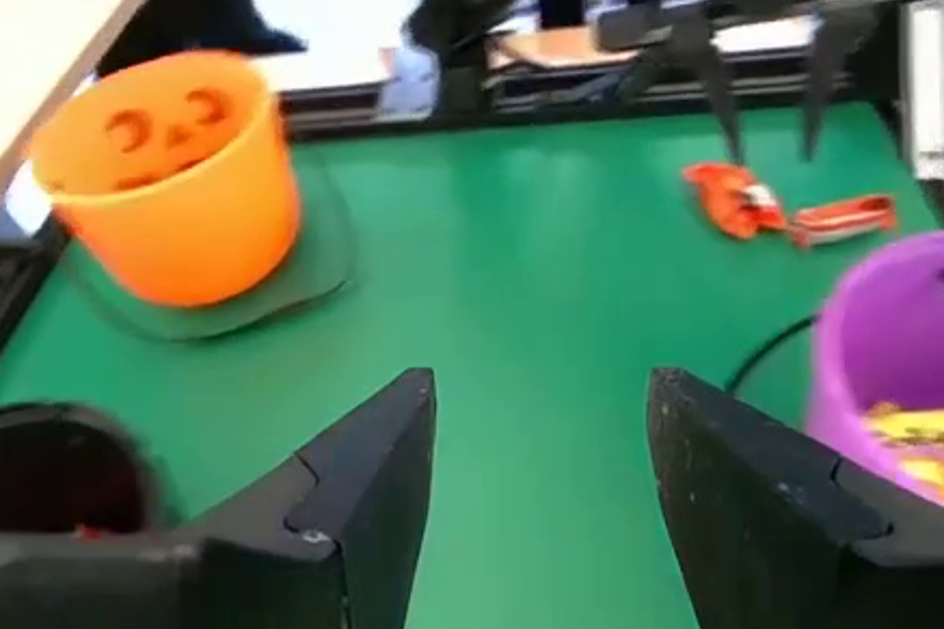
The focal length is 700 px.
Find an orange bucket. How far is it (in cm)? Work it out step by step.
Position in the image: (160, 150)
Edge pixels: (119, 75), (246, 291)
Span in pixels = √((246 − 119)² + (291 − 75)²) = 251 px
Actual span ≈ 19.9 cm
Distance = focal length × actual span ÷ span in pixels = 700 × 19.9 ÷ 251 = 55.5 cm
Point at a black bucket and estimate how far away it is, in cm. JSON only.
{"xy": [31, 467], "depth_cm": 35.1}
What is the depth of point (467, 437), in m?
0.438
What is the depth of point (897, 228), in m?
0.505
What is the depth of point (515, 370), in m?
0.468
